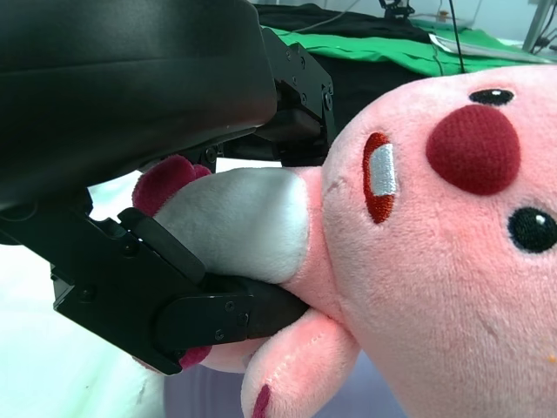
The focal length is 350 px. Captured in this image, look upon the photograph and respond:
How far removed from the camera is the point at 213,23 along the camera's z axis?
0.071m

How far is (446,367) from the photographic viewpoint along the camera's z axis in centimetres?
7.1

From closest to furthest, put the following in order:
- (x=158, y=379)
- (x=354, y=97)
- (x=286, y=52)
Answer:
(x=286, y=52) < (x=158, y=379) < (x=354, y=97)

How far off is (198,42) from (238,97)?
1.4 centimetres

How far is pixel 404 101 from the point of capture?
0.084 m

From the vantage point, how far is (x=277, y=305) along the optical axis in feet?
0.311

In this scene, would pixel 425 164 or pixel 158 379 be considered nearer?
pixel 425 164

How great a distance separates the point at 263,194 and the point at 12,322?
0.750ft

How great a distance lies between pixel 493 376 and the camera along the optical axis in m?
0.066

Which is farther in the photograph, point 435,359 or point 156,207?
point 156,207

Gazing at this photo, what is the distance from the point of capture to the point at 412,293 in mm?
74

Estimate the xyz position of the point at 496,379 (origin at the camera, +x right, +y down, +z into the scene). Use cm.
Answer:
(4.1, 3.3, 6.6)

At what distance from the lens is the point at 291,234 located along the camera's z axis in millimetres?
90

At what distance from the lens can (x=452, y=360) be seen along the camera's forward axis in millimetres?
70

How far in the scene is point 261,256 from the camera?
0.301 ft

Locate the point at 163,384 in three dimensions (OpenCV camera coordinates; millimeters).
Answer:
(-70, 102, 198)

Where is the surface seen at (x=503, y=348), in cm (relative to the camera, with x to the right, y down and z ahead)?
(4.2, 2.6, 6.5)

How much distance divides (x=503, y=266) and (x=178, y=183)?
0.284ft

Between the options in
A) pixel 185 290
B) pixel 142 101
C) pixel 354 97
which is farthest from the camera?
pixel 354 97

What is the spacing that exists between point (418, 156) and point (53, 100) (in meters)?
0.071

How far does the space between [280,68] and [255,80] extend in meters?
0.032

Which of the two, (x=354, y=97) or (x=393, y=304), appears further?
(x=354, y=97)
